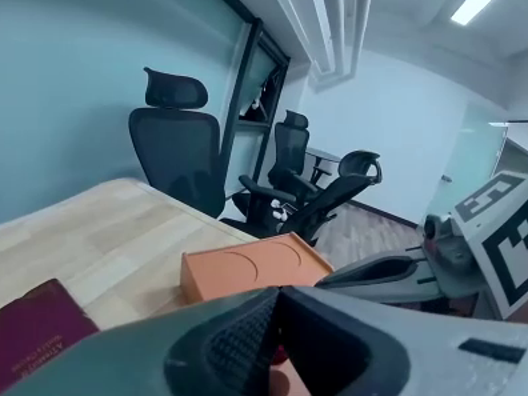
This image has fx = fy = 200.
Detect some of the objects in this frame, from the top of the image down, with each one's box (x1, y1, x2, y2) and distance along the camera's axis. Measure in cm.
- black office chair: [128, 68, 225, 217]; 77.9 cm
- black office chair: [232, 111, 319, 216]; 221.2 cm
- black office chair: [223, 175, 375, 245]; 117.3 cm
- orange box: [180, 233, 333, 304]; 37.8 cm

